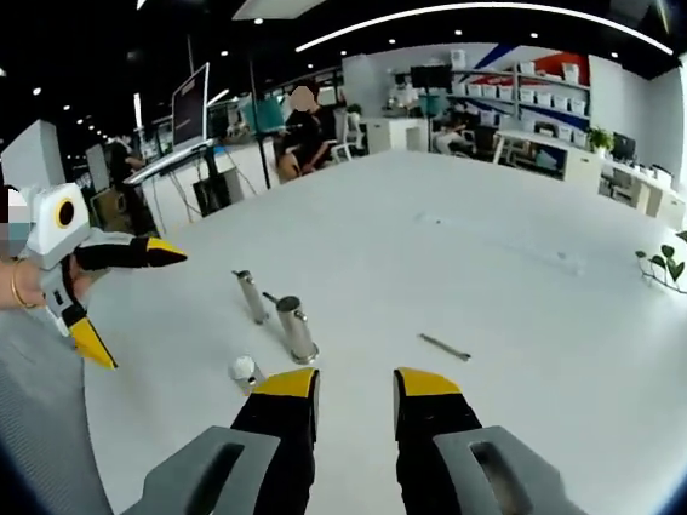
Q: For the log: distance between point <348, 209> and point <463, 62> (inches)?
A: About 215.1 inches.
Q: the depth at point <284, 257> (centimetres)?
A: Roughly 37.0 centimetres from the viewpoint.
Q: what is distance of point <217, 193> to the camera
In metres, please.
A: The camera is 0.848 metres from point <217, 193>.
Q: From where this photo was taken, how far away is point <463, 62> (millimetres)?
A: Roughly 3614 millimetres.
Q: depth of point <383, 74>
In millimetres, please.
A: 4498 millimetres or so.
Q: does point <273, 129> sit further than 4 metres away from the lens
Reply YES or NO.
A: NO
